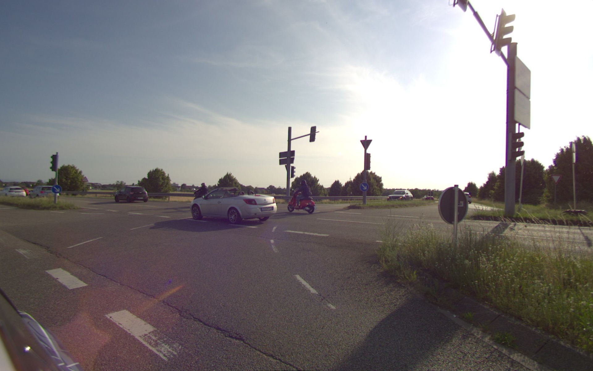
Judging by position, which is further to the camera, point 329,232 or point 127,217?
point 127,217

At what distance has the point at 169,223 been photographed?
12.3 metres

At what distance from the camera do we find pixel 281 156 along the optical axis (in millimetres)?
31698

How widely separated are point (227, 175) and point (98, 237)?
43.6 metres

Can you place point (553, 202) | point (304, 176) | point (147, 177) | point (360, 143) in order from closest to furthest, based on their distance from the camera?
point (360, 143), point (553, 202), point (147, 177), point (304, 176)

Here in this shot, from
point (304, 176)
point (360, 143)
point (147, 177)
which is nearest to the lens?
point (360, 143)

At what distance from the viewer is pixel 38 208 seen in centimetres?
2061

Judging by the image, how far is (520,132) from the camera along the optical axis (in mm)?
12487

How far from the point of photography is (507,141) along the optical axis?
13.1 meters

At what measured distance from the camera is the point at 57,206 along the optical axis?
20260mm

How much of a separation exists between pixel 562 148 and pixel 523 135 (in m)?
31.3

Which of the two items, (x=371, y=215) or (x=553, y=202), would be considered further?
(x=553, y=202)

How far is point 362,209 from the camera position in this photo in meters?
19.2

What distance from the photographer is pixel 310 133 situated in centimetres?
2818

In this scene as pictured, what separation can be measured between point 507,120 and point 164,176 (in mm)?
48513

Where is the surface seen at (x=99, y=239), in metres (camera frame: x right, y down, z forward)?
(-5.45, 1.52, 8.74)

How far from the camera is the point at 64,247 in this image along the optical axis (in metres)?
7.65

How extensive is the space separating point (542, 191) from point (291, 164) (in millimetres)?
37163

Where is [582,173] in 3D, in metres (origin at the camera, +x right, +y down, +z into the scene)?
(30.68, -1.09, 32.51)

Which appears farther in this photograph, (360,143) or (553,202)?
(553,202)

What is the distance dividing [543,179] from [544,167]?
273 centimetres

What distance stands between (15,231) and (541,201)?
50.8 meters

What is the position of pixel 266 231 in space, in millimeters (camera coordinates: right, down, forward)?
(-816, 1464, 9820)
